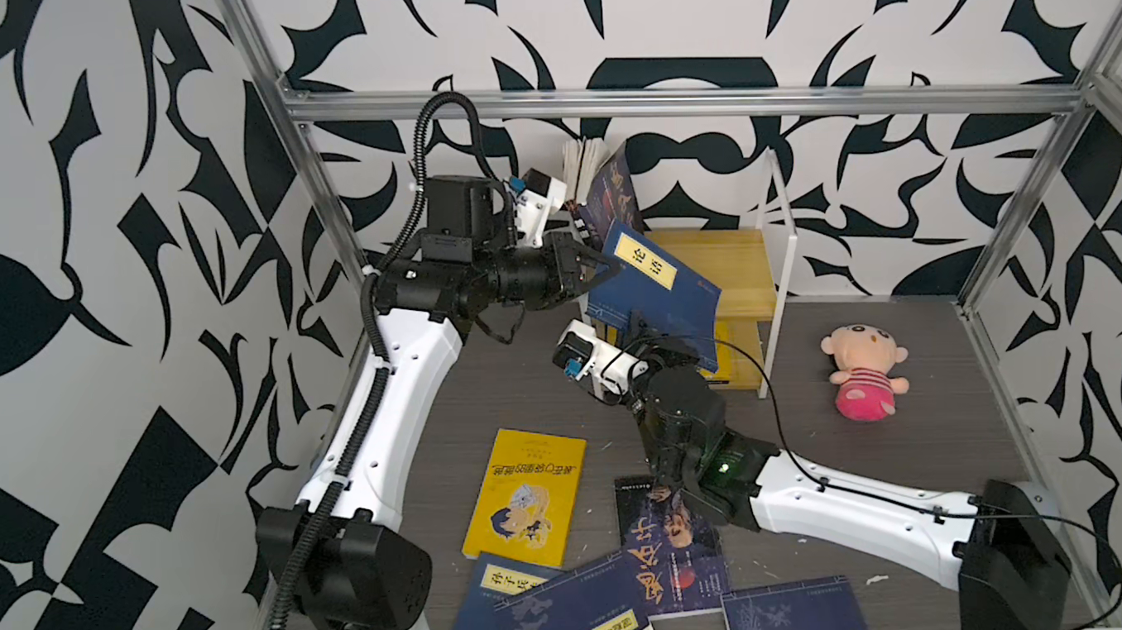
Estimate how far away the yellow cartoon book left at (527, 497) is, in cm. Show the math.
Opposite edges: (479, 489), (575, 505)
Actual size ≈ 15.0 cm
Size in pixels = sqrt((575 - 479)^2 + (505 - 489)^2) = 97 px
Focal length ≈ 630 px
Depth = focal length * actual size / size in pixels = 630 * 15.0 / 97 = 97.4 cm
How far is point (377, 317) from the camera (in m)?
0.532
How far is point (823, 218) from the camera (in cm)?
115.9
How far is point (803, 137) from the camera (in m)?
1.029
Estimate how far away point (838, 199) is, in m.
1.126
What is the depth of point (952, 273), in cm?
124.2
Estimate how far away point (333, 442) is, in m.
0.480
